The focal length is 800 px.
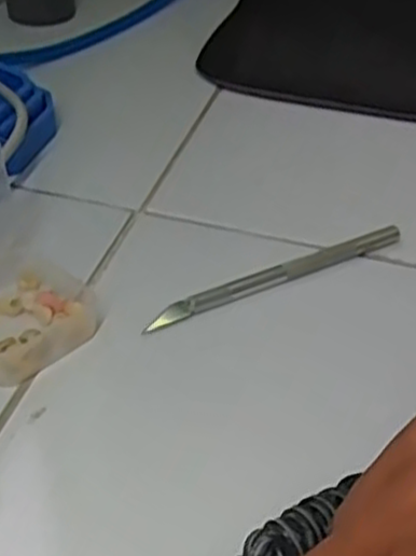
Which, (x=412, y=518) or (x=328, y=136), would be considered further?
(x=328, y=136)

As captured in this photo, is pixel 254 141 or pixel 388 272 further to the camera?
pixel 254 141

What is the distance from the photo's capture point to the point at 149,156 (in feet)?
1.737

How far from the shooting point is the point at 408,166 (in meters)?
0.529

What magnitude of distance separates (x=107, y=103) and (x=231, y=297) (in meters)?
0.231

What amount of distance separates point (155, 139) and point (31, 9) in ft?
0.454

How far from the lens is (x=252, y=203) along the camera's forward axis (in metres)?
0.587

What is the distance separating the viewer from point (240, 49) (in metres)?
0.557

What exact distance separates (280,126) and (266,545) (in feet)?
1.113

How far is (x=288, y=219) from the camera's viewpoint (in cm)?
59.0

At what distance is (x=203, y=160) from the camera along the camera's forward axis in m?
0.576

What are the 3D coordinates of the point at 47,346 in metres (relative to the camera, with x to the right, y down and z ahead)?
(-0.065, 0.028, 0.324)

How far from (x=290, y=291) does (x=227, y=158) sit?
0.224m

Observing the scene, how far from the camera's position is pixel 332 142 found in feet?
1.727

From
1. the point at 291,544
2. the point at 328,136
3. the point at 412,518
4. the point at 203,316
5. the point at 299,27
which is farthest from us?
the point at 299,27

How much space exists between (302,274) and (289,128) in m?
0.185

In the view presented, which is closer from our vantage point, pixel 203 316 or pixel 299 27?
pixel 203 316

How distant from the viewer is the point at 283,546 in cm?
24.4

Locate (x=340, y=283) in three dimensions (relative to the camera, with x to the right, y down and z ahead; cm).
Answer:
(6.1, 0.3, 37.0)

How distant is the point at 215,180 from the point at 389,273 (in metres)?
0.234

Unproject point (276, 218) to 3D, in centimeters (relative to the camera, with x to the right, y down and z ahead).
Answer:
(5.0, -4.3, 58.9)

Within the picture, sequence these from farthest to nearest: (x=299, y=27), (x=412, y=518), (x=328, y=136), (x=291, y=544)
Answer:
1. (x=299, y=27)
2. (x=328, y=136)
3. (x=291, y=544)
4. (x=412, y=518)

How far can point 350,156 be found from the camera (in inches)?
20.96
